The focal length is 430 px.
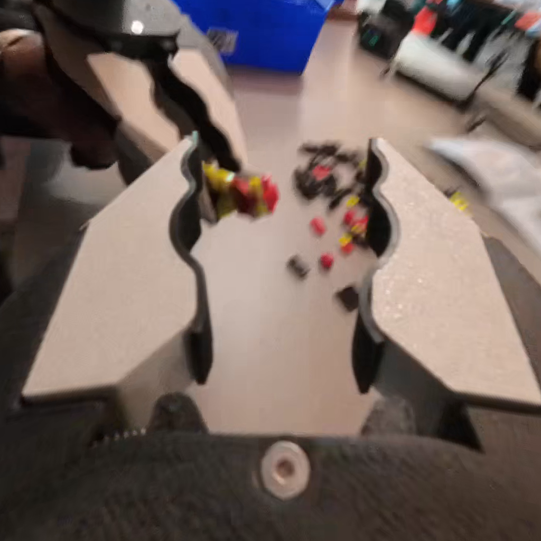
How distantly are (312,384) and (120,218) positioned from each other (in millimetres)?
189

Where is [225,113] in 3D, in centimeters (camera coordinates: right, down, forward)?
(-2.4, -8.7, 22.2)

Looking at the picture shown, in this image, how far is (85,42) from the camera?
0.647ft

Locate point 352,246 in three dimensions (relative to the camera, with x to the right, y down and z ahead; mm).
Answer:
(67, -23, 347)

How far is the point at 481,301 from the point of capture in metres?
0.078

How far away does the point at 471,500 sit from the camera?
0.176 ft

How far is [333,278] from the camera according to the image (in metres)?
0.318

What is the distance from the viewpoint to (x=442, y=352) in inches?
2.79

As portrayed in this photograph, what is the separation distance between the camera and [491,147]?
49.2cm

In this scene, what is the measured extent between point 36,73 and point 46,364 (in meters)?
0.243

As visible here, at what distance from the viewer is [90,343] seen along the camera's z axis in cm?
7.4

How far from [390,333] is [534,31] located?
226.5cm

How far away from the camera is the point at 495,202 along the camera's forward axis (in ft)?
1.430

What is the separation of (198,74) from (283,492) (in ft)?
0.717

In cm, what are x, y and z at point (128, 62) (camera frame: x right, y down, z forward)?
(-7.3, -10.7, 20.3)

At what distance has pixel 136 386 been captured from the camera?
70mm
